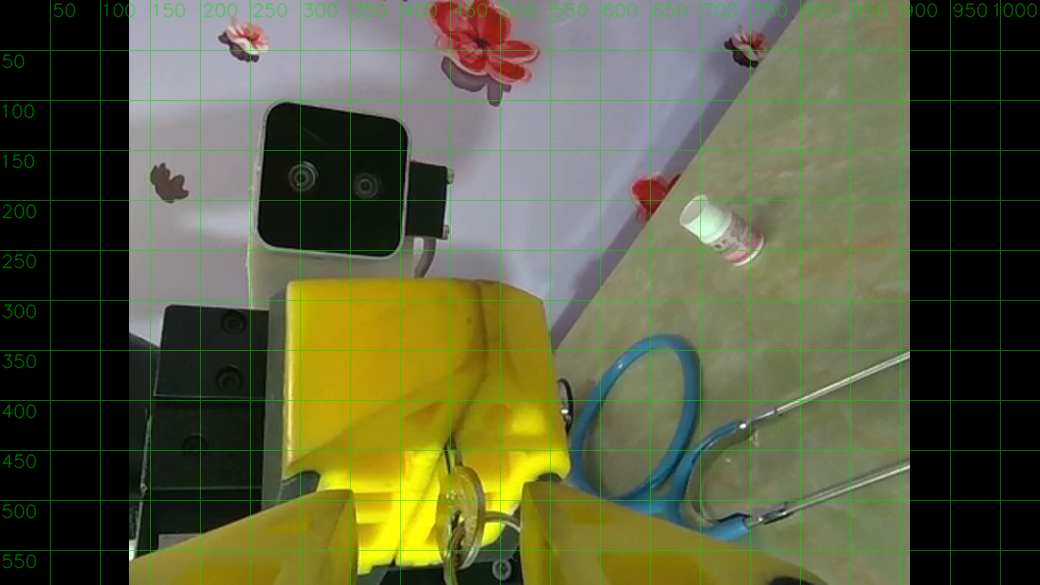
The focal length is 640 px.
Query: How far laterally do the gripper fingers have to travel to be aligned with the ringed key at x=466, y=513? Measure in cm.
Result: right 0.5 cm
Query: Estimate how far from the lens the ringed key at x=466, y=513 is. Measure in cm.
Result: 9.9 cm
